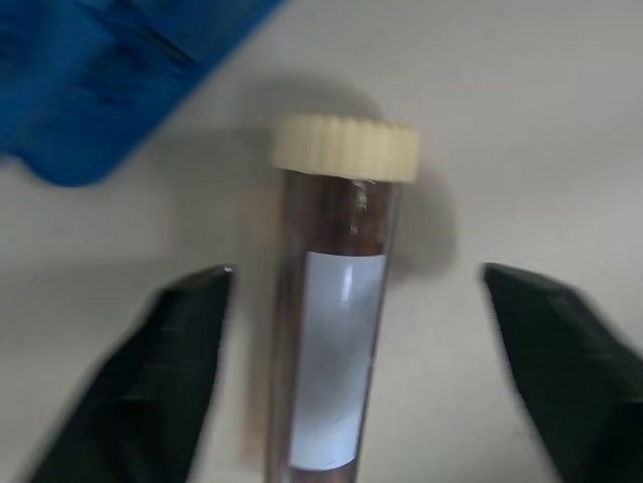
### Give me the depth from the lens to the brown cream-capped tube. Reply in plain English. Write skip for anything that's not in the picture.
The distance from the camera to the brown cream-capped tube is 9.5 centimetres.

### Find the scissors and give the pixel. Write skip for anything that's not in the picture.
skip

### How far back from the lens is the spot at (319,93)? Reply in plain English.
The camera sees the spot at (319,93) at a depth of 10.9 centimetres.

